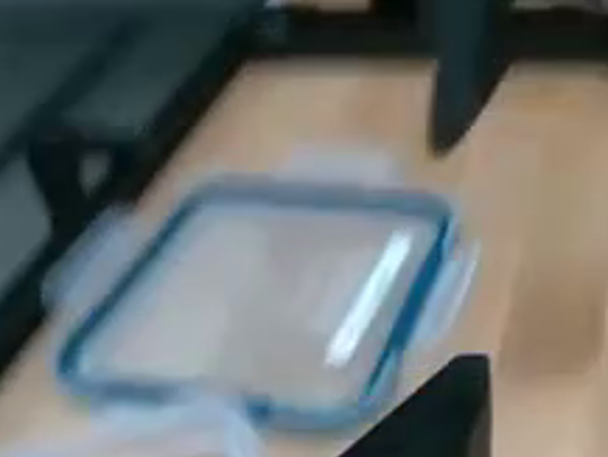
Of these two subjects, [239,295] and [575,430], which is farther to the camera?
[239,295]

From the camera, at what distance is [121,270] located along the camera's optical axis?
0.518 metres

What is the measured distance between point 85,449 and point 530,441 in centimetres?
17.4

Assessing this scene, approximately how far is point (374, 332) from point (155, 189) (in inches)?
8.23

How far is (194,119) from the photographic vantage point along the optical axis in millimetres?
649

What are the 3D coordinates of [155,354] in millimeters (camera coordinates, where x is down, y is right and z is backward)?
(61, -69, -465)

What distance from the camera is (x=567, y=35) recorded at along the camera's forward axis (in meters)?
0.637

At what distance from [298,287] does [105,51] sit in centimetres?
251.8

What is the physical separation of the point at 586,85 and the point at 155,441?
39.8cm

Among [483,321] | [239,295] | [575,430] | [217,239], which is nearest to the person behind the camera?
[575,430]

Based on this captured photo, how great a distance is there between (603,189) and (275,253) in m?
0.189

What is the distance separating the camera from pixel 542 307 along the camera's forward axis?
1.439ft

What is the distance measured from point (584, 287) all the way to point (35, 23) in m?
2.949

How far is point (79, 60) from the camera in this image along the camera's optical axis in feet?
9.394

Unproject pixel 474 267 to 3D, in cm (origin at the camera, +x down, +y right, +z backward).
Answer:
(2.1, 9.1, -47.3)

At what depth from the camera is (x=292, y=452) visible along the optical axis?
1.316 feet

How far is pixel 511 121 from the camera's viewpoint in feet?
1.905

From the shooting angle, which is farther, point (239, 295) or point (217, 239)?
point (217, 239)

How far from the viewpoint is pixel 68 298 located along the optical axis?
1.655ft

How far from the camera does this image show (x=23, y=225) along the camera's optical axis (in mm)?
2196

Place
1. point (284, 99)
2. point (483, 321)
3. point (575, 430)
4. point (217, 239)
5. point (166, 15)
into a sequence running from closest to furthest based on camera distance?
point (575, 430)
point (483, 321)
point (217, 239)
point (284, 99)
point (166, 15)

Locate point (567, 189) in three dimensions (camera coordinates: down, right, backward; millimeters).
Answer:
(-23, 153, -512)

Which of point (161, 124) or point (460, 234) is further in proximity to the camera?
point (161, 124)
